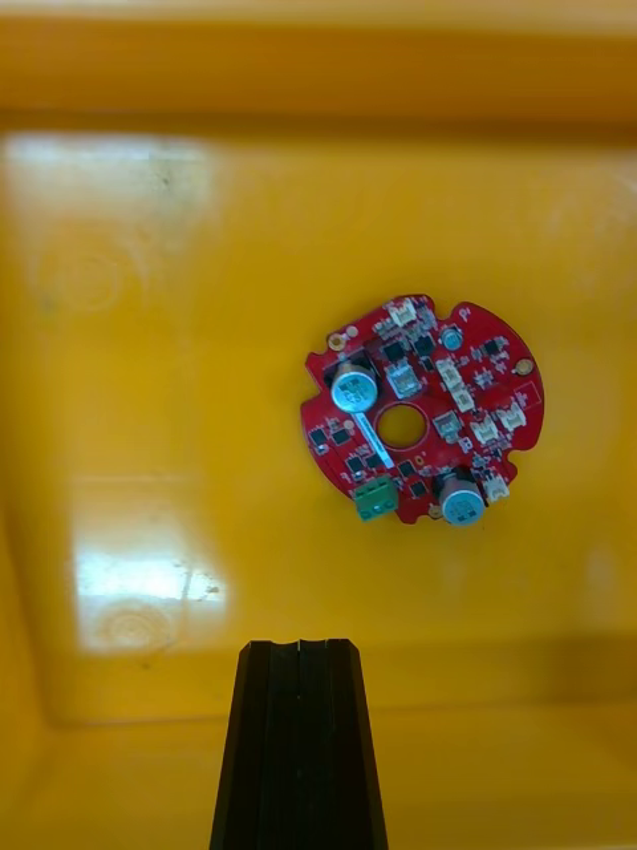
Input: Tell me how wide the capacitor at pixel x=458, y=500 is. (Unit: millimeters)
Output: 15 millimeters
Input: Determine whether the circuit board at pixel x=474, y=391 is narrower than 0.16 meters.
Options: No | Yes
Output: Yes
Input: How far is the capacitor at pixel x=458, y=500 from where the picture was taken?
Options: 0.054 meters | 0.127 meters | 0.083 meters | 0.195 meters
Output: 0.195 meters
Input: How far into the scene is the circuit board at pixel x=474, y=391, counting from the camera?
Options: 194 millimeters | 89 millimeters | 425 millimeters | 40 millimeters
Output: 194 millimeters
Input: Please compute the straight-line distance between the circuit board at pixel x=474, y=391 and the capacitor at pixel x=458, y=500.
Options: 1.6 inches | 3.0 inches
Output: 1.6 inches
